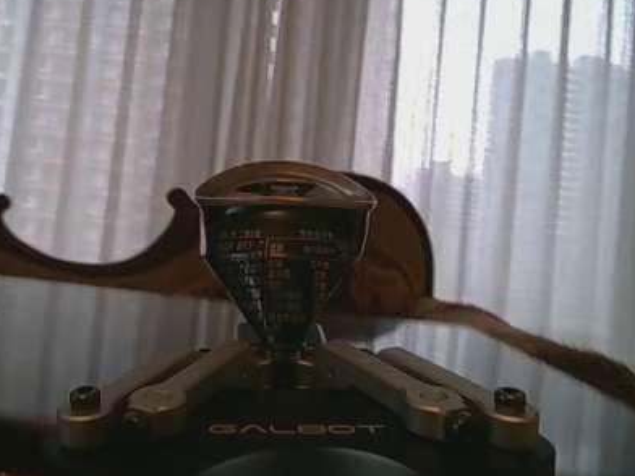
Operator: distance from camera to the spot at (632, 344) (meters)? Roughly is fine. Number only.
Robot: 2.74
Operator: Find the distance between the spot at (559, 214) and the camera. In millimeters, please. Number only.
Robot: 2689
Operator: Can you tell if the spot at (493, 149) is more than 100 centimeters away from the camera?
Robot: Yes.
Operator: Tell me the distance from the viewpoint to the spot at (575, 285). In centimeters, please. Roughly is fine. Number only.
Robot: 270
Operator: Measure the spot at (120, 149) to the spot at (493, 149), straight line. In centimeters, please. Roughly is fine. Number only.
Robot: 151
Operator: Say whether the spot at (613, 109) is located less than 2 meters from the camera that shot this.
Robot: No.
